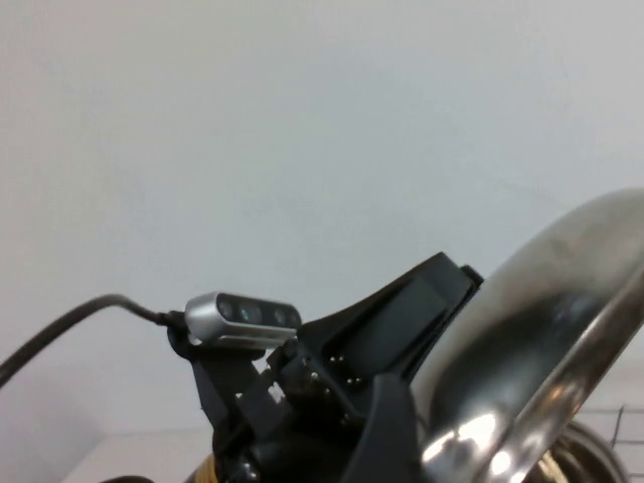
Point 381,71 lies at roughly 21.2 in from the camera.
Point 395,454 appears at a camera distance of 3.3 in.
Looking through the camera, point 304,365 is about 9.6 in away.
Along the depth axis, point 196,417 lies beyond point 632,360 by 16.3 in.
In this photo, of point 227,279 and point 442,39, the one closer to the camera is point 442,39.
The vector from point 381,71 to point 395,454 has a length of 19.5 in.
